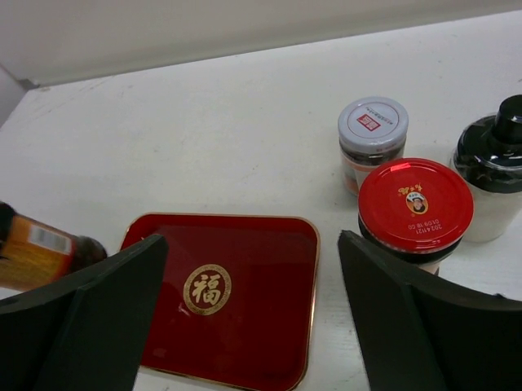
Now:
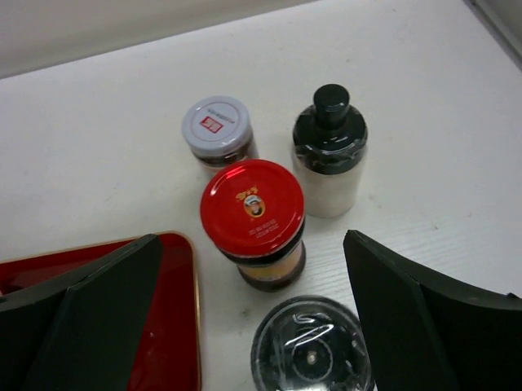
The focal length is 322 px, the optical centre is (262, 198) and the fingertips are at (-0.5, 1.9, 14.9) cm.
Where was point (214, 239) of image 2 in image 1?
[368, 225]
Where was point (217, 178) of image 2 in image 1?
[381, 169]
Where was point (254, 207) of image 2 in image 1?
[417, 204]
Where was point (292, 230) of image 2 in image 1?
[455, 235]
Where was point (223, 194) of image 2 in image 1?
[384, 184]
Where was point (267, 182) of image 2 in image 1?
[434, 182]
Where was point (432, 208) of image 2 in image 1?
out of view
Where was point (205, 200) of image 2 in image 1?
[365, 186]
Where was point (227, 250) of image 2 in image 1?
[380, 238]
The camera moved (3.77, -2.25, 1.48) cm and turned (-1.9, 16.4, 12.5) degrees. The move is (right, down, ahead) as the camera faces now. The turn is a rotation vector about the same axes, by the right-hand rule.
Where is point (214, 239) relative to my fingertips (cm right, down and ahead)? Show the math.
Match in image 1: (368, 225)
Lens distortion: small
With the camera's turn undone = (368, 225) rotated by (1.9, -16.4, -12.5) degrees = (275, 201)
Shift in x = 275 - 214 = 61 px
Pixels from centre = 275 - 262 = 13 px
Depth = (focal length · move right - pixels from centre · move ahead) / shift = (322 · 3.77 - 13 · 1.48) / 61 = (1213.94 - 19.24) / 61 = 1194.7 / 61 = 19.6 cm
Right of the camera = (x - centre x) · depth / focal length = (214 - 262) · 19.6 / 322 = -2.9 cm
Down from the camera = (y - centre y) · depth / focal length = (239 - 198) · 19.6 / 322 = 2.5 cm
From the fingertips = (right, down, depth) - fingertips = (-2.9, 2.5, 19.6) - (-0.5, 1.9, 14.9) = (-2.4, 0.6, 4.7) cm
Between the fingers? no
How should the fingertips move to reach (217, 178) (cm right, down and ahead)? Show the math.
Match in image 1: (381, 169)
Lens distortion: small
With the camera's turn undone = (381, 169) rotated by (1.9, -16.4, -12.5) degrees = (275, 146)
Shift in x = 275 - 217 = 58 px
Pixels from centre = 275 - 262 = 13 px
Depth = (focal length · move right - pixels from centre · move ahead) / shift = (322 · 3.77 - 13 · 1.48) / 58 = (1213.94 - 19.24) / 58 = 1194.7 / 58 = 20.6 cm
Right of the camera = (x - centre x) · depth / focal length = (217 - 262) · 20.6 / 322 = -2.9 cm
Down from the camera = (y - centre y) · depth / focal length = (178 - 198) · 20.6 / 322 = -1.3 cm
From the fingertips = (right, down, depth) - fingertips = (-2.9, -1.3, 20.6) - (-0.5, 1.9, 14.9) = (-2.4, -3.2, 5.7) cm
Between the fingers? no
